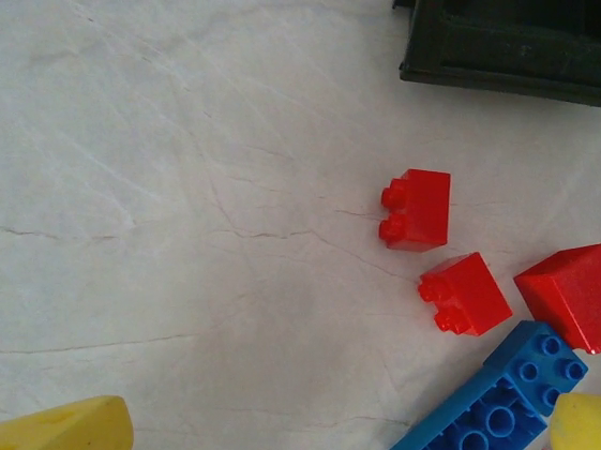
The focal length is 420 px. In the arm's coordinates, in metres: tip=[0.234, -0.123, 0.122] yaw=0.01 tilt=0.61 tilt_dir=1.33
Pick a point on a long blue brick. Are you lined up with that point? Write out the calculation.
Long blue brick: pixel (487, 423)
Going straight down, the gripper lands at: (300, 363)
Offset right in the picture ≈ 0.081 m
Offset up in the picture ≈ -0.026 m
Picture right, in the arm's axes = (cos(yaw), sin(yaw)) = (cos(0.01), sin(0.01)) = (1.000, 0.010)
Picture up, in the arm's axes = (-sin(yaw), cos(yaw)) = (-0.010, 1.000)
Move = offset right × picture right + offset up × picture up = 0.081 × (1.000, 0.010) + (-0.026) × (-0.010, 1.000) = (0.081, -0.025) m
New position = tip + move = (0.234, -0.123) + (0.081, -0.025) = (0.315, -0.148) m
Distance to move = √(0.081² + (-0.025)²) = 0.085 m
Lined up (within 0.02 m)? 0.085 ≥ 0.02, so no
